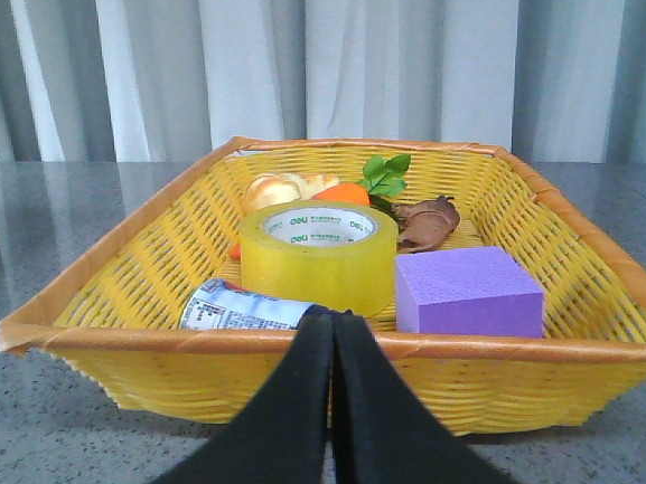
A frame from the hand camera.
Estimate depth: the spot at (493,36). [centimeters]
66.4 centimeters
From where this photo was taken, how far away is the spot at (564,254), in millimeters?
339 millimeters
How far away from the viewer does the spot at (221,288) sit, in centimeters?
28.8 centimeters
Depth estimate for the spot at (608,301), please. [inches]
10.9 inches
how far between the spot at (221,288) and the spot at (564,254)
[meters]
0.208 meters
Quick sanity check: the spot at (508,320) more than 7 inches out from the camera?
Yes
